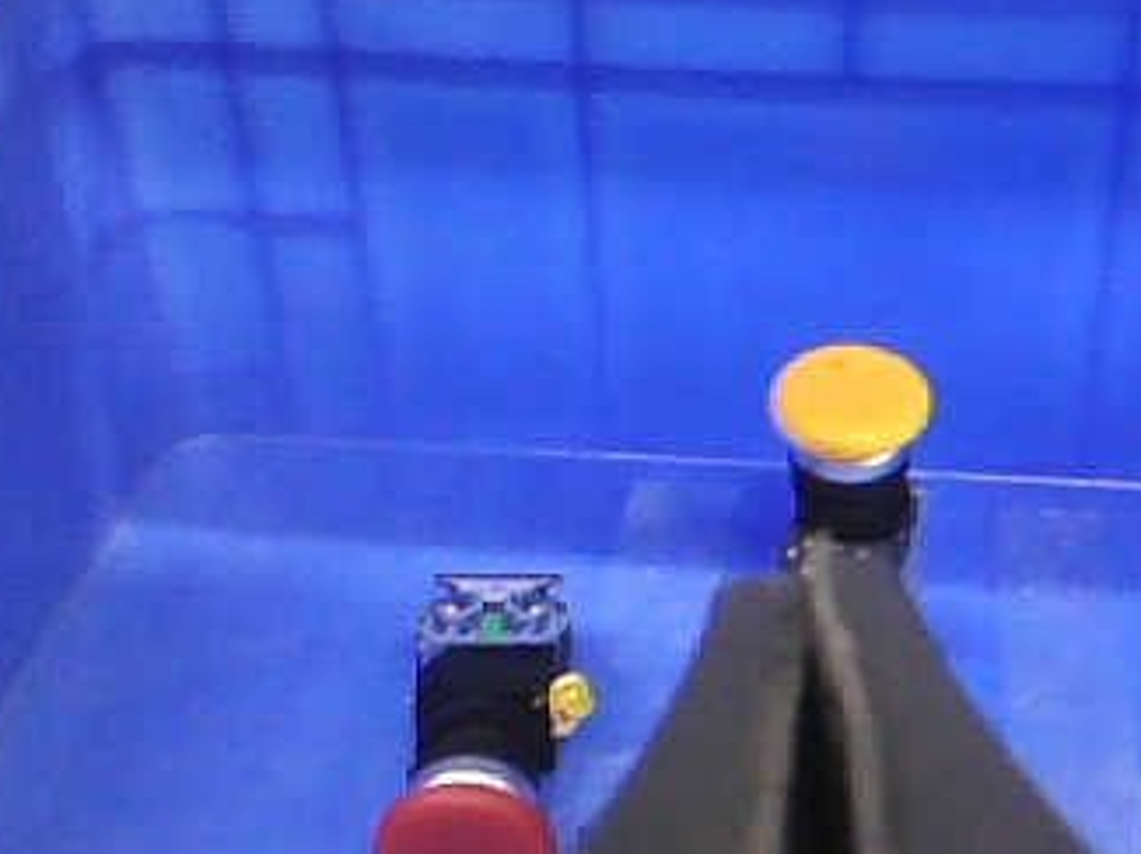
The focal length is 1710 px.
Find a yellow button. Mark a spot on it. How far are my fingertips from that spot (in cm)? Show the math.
Where the fingertips would meet: at (810, 694), depth ≈ 11.7 cm
Yellow button: at (852, 404), depth ≈ 39.5 cm
Forward = object depth - fingertip depth = 39.5 - 11.7 = 27.8 cm
Right of the fingertips ≈ 1.1 cm
Down from the fingertips ≈ 0.9 cm
Straight-line distance = sqrt(forward^2 + right^2 + down^2) = sqrt(27.8^2 + 1.1^2 + 0.9^2) = 27.8 cm
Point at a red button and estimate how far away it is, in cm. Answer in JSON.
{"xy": [463, 852], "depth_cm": 35.2}
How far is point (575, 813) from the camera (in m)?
0.384
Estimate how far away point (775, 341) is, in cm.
46.6
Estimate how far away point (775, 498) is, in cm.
47.3
